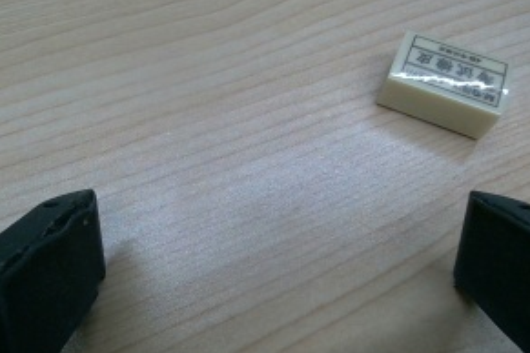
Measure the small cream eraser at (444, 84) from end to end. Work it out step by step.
True size ≈ 3.2 cm
Edges: (391, 65), (503, 105)
Size in pixels = √((503 − 391)² + (105 − 65)²) = 119 px
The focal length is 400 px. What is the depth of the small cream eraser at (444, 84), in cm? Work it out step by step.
Distance = focal length × true size ÷ size in pixels = 400 × 3.2 ÷ 119 = 10.8 cm
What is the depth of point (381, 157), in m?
0.115
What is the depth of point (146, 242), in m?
0.104
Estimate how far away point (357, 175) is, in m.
0.112
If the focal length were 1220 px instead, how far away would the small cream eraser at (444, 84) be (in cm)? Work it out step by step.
Distance = focal length × true size ÷ size in pixels = 1220 × 3.2 ÷ 119 = 32.8 cm
